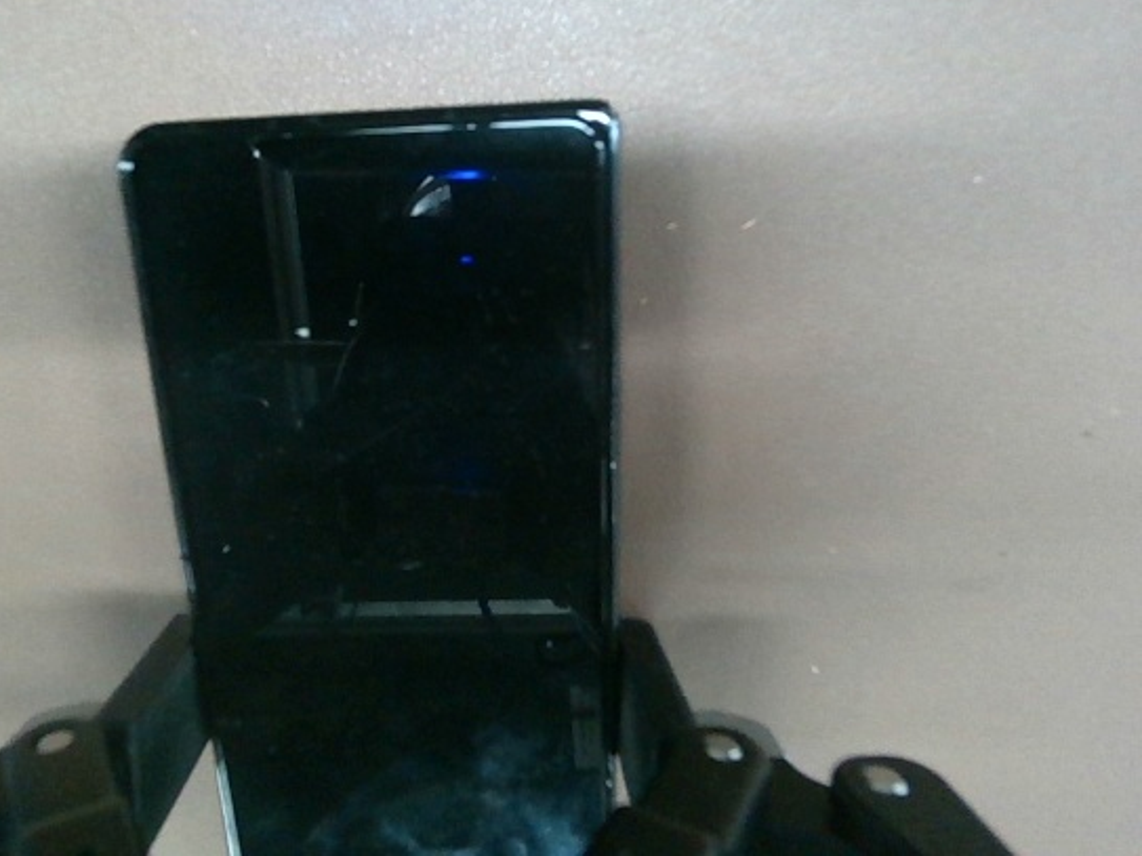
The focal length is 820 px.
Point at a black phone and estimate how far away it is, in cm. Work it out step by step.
Pixel: (377, 289)
Edge pixels: (171, 478), (613, 478)
Span in the image = 613 - 171 = 442 px
Actual span: about 6.9 cm
Distance from the camera = focal length * actual span / span in the image = 820 * 6.9 / 442 = 12.8 cm
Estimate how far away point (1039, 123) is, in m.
0.12
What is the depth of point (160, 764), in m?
0.12
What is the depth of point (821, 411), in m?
0.13
